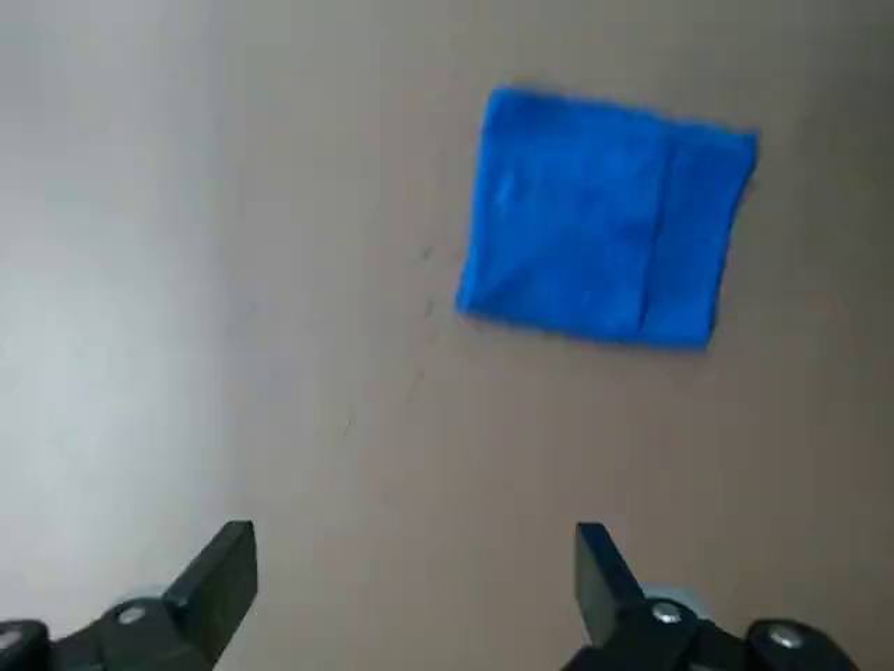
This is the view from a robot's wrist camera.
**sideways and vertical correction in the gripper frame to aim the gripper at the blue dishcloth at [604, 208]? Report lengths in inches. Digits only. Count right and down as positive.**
4.2, -4.5

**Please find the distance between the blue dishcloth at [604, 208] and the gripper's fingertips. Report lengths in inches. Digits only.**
10.0

